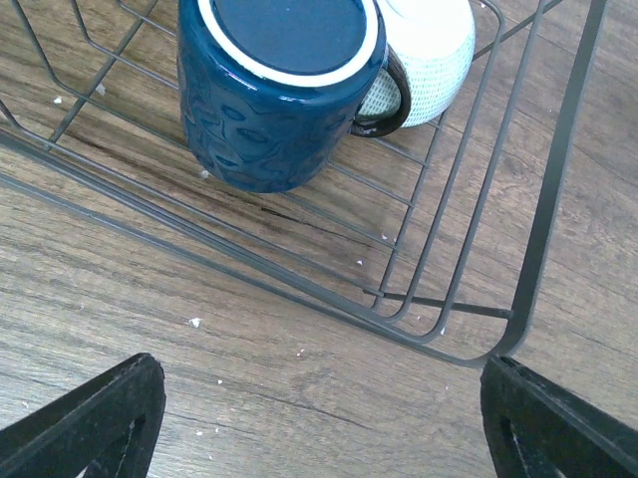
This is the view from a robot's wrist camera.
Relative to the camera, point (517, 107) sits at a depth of 31.3 cm.
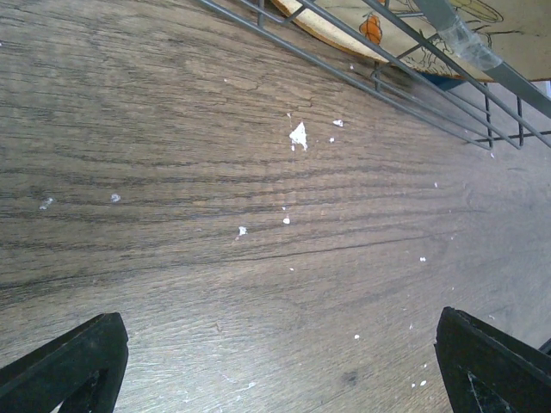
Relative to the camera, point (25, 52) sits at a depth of 13.7 cm.
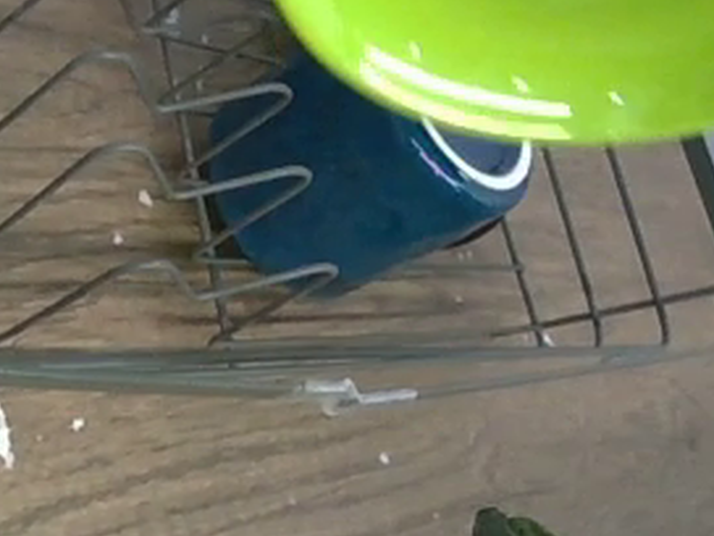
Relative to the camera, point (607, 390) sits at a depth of 58.0 cm.
